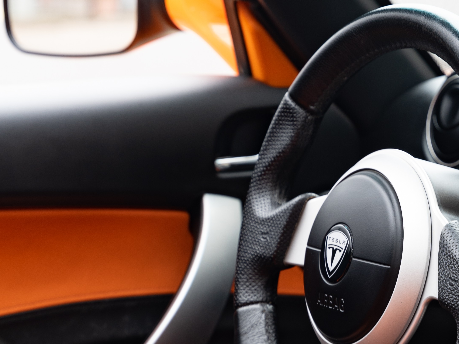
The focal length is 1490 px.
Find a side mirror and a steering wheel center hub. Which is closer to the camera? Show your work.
Side mirror: pixel (83, 0), depth ≈ 146.1 cm
Steering wheel center hub: pixel (354, 256), depth ≈ 105.5 cm
Compare the depths: 105.5 < 146.1
Closer to the camera: steering wheel center hub
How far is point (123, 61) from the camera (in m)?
1.42
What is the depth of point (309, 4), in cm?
139.2
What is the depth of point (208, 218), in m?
1.34
